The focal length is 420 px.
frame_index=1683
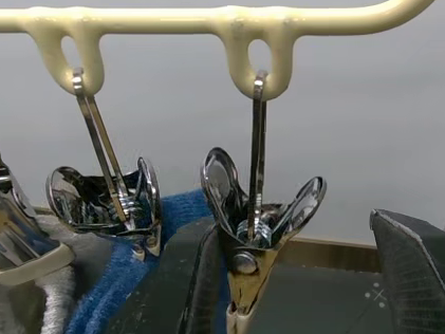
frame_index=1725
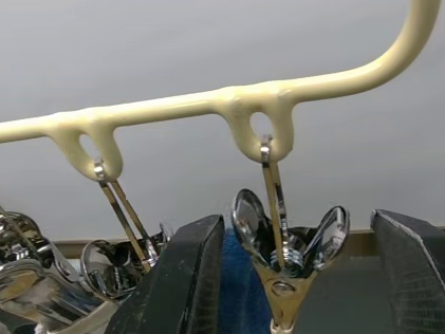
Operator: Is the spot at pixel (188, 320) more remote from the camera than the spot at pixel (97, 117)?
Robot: no
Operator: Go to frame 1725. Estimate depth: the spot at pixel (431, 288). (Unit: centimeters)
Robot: 6.9
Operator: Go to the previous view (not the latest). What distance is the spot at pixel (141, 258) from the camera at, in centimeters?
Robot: 13.3
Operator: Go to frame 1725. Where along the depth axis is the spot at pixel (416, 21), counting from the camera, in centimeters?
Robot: 9.2
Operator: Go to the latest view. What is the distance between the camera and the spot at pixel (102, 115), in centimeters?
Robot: 12.9
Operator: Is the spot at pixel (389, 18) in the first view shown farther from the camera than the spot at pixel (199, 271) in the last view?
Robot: yes
